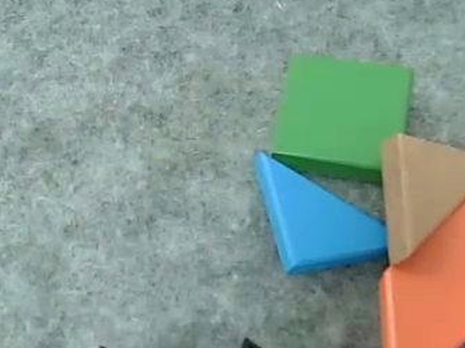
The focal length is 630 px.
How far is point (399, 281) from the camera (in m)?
0.145
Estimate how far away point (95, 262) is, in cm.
16.0
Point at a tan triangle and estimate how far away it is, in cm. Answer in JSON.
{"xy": [430, 178], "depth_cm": 15.2}
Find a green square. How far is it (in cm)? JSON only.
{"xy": [342, 108], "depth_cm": 16.9}
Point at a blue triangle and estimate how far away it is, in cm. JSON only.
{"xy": [321, 231], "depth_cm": 15.3}
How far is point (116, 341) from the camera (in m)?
0.154
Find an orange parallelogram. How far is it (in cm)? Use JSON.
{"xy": [443, 292], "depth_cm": 14.4}
